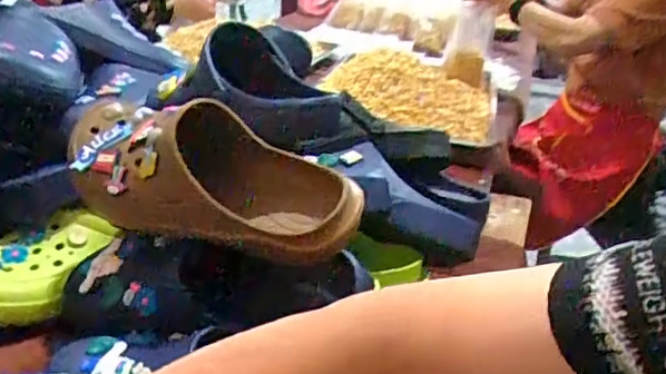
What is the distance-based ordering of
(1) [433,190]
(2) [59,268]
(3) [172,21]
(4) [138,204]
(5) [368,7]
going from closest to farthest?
(4) [138,204], (2) [59,268], (1) [433,190], (3) [172,21], (5) [368,7]

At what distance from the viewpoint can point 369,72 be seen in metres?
1.250

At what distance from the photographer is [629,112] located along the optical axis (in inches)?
57.30

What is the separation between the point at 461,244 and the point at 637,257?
50.9cm

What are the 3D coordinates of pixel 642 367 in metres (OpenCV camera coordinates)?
(0.122, 0.071, 0.247)

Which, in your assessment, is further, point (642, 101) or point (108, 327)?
point (642, 101)

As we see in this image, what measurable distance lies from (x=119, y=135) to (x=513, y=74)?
1411 mm

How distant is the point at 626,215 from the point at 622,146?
0.167 meters

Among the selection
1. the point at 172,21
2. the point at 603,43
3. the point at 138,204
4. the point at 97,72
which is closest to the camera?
the point at 138,204

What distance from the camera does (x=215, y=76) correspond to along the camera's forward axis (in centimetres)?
66.4

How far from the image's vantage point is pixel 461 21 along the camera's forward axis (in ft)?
5.162

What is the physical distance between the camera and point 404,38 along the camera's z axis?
1987mm

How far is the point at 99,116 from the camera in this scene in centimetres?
60.7

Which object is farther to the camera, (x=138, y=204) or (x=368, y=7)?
(x=368, y=7)

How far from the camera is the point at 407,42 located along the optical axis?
1.971 m

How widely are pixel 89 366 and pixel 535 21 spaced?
6.906 feet

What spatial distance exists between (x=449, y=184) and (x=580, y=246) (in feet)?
1.931

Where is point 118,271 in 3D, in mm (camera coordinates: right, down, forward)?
(-206, 81, 604)

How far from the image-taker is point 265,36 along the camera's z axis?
0.718 metres

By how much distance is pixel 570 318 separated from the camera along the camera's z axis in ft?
0.861

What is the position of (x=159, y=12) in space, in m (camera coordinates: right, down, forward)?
(-0.489, -0.492, 1.769)

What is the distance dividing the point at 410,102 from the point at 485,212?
1.016ft
